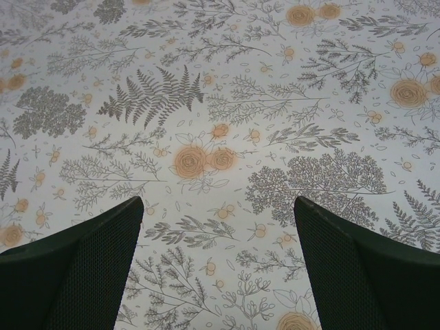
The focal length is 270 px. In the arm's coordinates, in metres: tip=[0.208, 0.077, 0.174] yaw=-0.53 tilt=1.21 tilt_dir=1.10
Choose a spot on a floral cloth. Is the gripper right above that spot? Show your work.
Floral cloth: pixel (220, 103)
Where the gripper would land: (243, 232)
Gap right in the picture: about -0.027 m
Gap up in the picture: about 0.169 m
Picture right, in the arm's axes = (cos(yaw), sin(yaw)) = (cos(-0.53), sin(-0.53)) = (0.863, -0.506)
Picture up, in the arm's axes = (-sin(yaw), cos(yaw)) = (0.506, 0.863)
Move = gap right * picture right + gap up * picture up = -0.027 * (0.863, -0.506) + 0.169 * (0.506, 0.863) = (0.062, 0.160) m
New position = tip + move = (0.208, 0.077) + (0.062, 0.160) = (0.270, 0.237) m
Distance to move = sqrt(0.062^2 + 0.160^2) = 0.172 m
Lined up (within 0.02 m)? 0.172 >= 0.02, so no
